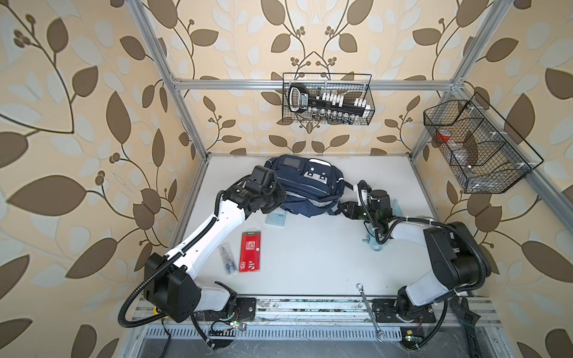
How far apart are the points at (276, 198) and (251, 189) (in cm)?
12.3
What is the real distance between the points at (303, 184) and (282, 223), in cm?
20.3
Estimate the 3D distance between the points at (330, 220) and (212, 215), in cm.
58.1
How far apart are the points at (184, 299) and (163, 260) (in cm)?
8.3
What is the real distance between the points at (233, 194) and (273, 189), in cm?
12.2
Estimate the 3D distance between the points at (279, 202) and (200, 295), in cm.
33.1
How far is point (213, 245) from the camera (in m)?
0.47
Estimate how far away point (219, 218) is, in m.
0.50
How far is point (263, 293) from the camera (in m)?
0.79
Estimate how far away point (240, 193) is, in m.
0.56
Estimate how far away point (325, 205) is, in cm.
84.7
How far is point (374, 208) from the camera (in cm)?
76.1
